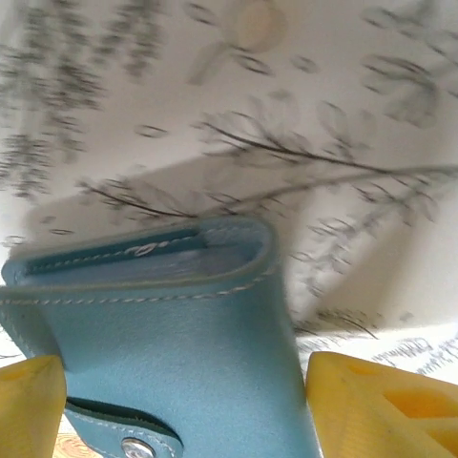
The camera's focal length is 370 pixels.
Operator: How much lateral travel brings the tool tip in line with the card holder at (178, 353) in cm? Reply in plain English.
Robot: Should be 0.2 cm left.
